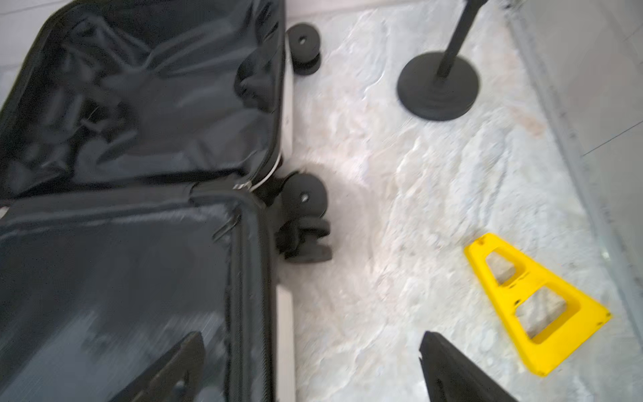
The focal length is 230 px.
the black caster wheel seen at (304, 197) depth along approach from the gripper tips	20.0 centimetres
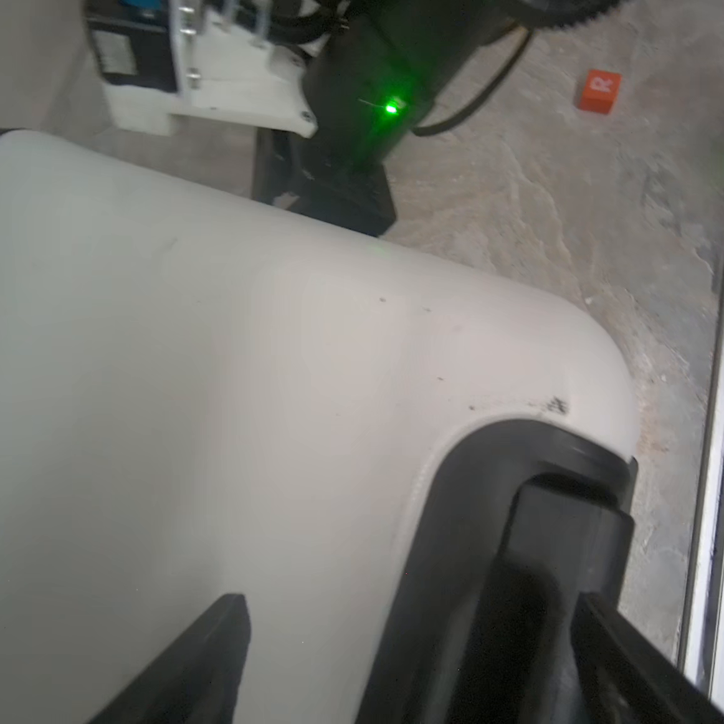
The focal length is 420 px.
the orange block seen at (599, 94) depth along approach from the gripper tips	39.1 centimetres
